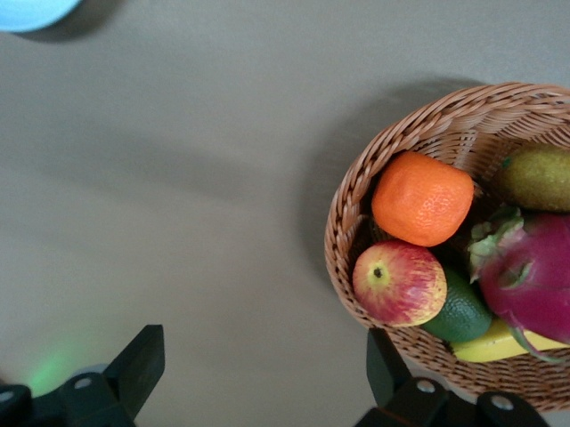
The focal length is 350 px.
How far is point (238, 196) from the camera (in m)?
0.347
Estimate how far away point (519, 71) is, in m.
0.278
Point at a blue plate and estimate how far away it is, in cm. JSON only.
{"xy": [20, 15], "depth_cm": 28.6}
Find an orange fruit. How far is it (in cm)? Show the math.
Location: (422, 197)
Opposite edges: (379, 182), (464, 219)
Apparent span = √((464 - 379)² + (219 - 182)²) = 93 px
True span ≈ 6.8 cm
Depth = focal length × true span / apparent span = 350 × 6.8 / 93 = 25.6 cm
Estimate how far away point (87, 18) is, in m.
0.295
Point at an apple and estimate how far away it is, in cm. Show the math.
Location: (398, 277)
Opposite edges: (353, 282), (445, 282)
Apparent span = 445 - 353 = 92 px
True span ≈ 7.2 cm
Depth = focal length × true span / apparent span = 350 × 7.2 / 92 = 27.4 cm
